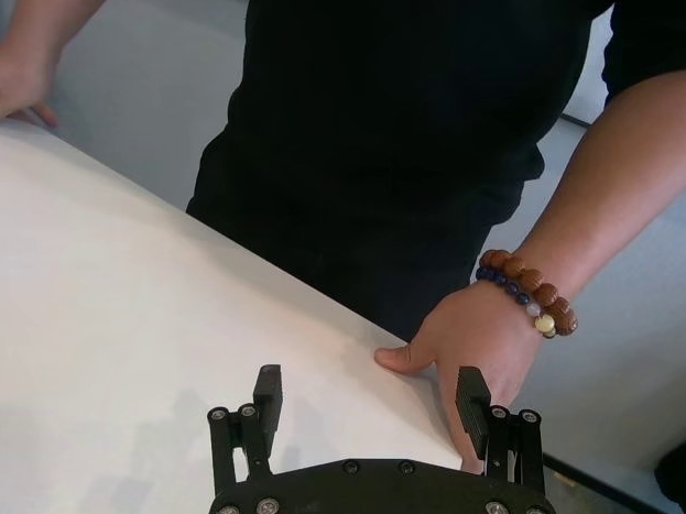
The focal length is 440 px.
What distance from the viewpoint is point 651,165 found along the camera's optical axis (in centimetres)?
29.6

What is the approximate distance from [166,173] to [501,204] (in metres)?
1.311

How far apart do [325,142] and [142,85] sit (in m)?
1.237

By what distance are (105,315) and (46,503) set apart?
4.98 inches

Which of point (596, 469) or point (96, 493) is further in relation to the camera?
point (596, 469)

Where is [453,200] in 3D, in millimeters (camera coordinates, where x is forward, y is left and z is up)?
(421, -107, 54)

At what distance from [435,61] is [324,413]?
274 mm

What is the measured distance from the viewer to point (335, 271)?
48.1 cm

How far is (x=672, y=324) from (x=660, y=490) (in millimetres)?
579

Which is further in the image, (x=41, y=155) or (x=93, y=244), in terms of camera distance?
(x=41, y=155)

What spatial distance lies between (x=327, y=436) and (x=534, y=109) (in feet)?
1.029

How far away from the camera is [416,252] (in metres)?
0.461

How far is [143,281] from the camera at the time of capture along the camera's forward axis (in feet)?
1.062

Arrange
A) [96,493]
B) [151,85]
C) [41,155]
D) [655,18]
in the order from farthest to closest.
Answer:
[151,85] > [41,155] > [655,18] > [96,493]

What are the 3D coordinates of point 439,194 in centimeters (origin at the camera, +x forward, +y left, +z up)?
(41.6, -9.2, 6.0)

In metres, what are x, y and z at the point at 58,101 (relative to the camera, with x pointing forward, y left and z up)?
(1.503, 0.995, 0.544)

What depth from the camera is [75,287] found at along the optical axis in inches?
11.36

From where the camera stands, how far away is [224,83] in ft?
4.256

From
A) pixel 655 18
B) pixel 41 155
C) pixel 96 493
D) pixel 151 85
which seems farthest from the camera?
pixel 151 85

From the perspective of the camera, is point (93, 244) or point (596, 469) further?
point (596, 469)

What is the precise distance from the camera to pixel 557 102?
379mm

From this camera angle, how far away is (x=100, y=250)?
13.25 inches

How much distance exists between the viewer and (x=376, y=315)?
50.5 cm
